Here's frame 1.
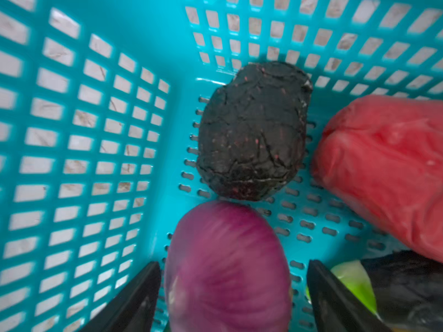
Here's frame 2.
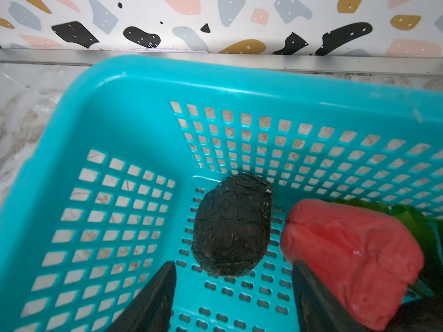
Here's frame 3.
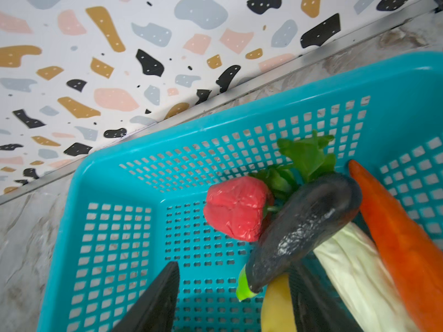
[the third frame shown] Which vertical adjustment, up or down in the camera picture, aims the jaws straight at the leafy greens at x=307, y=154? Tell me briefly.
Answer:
Up, in the camera frame.
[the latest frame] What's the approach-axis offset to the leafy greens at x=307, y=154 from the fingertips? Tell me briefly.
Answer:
9.5 cm in the pointing direction.
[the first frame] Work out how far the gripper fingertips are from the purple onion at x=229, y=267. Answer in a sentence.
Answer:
Distance is 2.2 cm.
